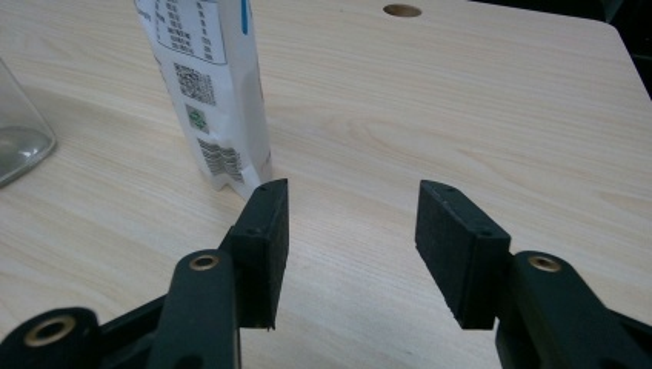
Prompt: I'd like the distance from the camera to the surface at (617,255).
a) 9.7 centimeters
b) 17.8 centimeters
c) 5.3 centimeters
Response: b)

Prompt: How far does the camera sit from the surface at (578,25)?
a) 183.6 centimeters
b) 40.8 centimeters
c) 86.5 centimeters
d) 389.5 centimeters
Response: b)

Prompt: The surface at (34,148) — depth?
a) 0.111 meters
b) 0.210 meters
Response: b)

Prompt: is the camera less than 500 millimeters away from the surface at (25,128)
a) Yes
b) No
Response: a)

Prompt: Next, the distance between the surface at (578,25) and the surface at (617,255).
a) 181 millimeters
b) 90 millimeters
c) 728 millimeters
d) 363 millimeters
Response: d)

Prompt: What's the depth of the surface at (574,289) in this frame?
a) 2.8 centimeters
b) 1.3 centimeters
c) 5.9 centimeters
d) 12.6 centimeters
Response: c)

